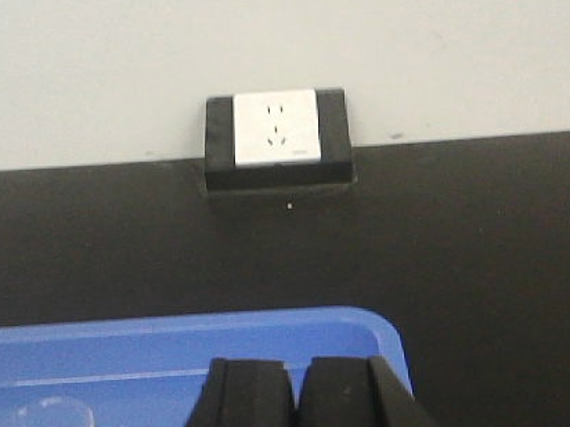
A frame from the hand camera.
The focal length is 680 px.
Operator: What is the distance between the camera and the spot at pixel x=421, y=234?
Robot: 59.8 cm.
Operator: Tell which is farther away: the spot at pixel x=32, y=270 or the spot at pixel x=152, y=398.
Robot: The spot at pixel x=32, y=270.
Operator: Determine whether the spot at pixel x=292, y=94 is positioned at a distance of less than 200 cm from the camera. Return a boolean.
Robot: True
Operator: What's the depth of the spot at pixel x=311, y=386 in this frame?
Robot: 10.3 cm.
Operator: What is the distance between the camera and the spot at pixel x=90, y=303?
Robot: 54.6 cm.
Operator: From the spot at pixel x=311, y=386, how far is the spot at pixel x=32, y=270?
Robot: 53.9 cm.
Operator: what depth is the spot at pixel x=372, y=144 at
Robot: 77.4 cm.
